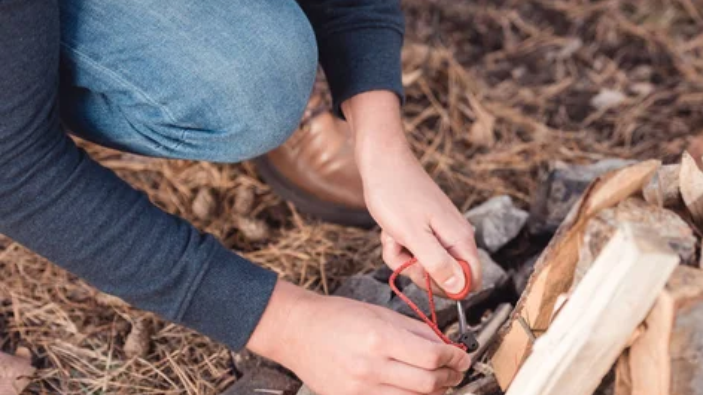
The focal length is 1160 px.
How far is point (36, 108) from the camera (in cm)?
82.1
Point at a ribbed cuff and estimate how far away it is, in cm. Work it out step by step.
Position in the image: (230, 298)
Edges: (209, 336), (247, 261)
Apparent span = √((247 - 209)² + (336 - 261)²) = 84 px
Physical span ≈ 6.4 cm
Depth = focal length · physical span / apparent span = 1160 · 6.4 / 84 = 88.4 cm
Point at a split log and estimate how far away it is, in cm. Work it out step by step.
Position in the image: (560, 269)
Edges: (495, 373), (644, 161)
Apparent span = √((644 - 495)² + (373 - 161)²) = 259 px
Physical span ≈ 18.6 cm
Depth = focal length · physical span / apparent span = 1160 · 18.6 / 259 = 83.3 cm
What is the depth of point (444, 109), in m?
1.42
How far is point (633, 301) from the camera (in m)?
0.74
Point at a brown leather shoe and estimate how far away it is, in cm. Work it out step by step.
Position in the image: (319, 169)
Edges: (298, 128), (346, 224)
Apparent span = √((346 - 298)² + (224 - 128)²) = 107 px
Physical span ≈ 11.1 cm
Depth = focal length · physical span / apparent span = 1160 · 11.1 / 107 = 120.3 cm
